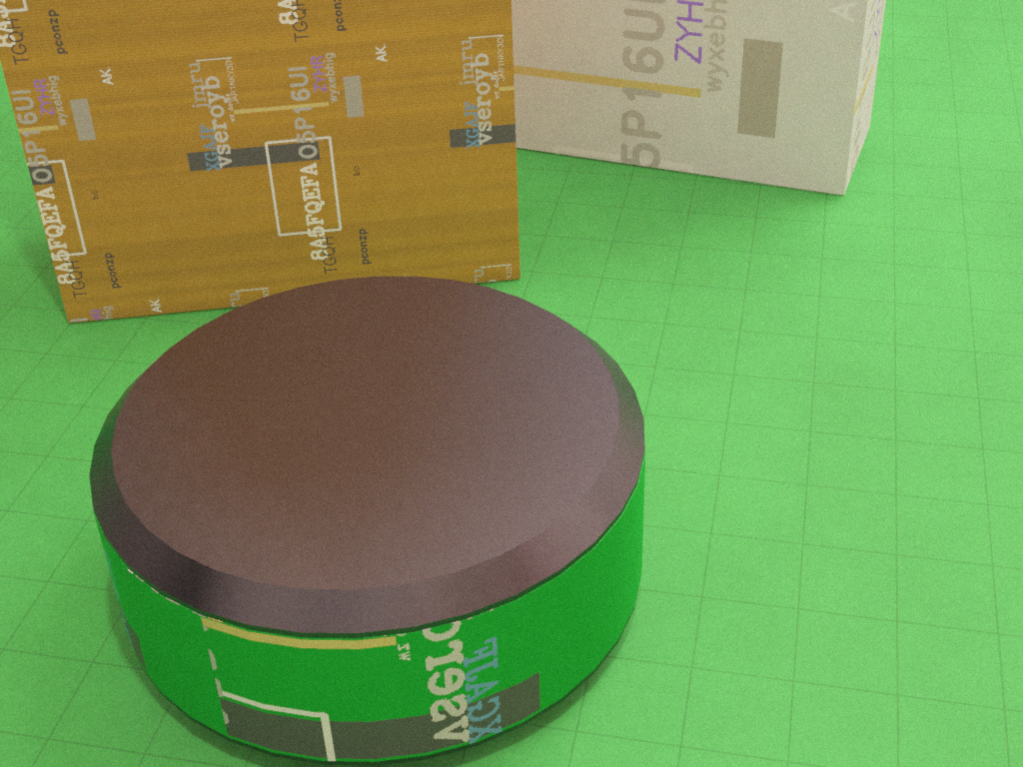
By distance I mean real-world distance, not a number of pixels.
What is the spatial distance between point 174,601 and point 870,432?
13.5 centimetres

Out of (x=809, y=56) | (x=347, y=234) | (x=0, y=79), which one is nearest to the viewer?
(x=347, y=234)

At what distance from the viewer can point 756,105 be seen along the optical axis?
332 millimetres

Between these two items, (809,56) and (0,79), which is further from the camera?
(0,79)

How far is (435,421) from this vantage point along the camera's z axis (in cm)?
21.8

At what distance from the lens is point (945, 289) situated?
30.5cm

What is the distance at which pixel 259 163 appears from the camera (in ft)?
0.94

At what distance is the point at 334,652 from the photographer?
191 mm

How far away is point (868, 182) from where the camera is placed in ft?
1.13

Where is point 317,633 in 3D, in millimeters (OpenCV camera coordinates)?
(-25, 33, 189)

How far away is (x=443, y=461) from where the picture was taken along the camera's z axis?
21.0cm

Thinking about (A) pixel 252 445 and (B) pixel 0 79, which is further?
(B) pixel 0 79

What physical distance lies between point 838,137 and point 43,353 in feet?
0.59

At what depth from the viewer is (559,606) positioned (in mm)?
201

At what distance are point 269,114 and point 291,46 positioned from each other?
0.01 meters

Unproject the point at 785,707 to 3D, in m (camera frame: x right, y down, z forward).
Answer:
(0.041, 0.049, 0.216)

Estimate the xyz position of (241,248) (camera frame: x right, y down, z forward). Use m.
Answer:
(-0.056, -0.028, 0.299)

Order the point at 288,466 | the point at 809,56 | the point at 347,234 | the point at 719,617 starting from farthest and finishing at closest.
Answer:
the point at 809,56 → the point at 347,234 → the point at 719,617 → the point at 288,466

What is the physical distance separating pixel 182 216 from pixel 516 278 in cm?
7.2

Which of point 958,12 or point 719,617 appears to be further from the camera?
point 958,12

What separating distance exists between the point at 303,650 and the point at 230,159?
12.8 centimetres

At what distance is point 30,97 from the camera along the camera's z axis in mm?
274

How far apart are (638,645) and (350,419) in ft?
0.19
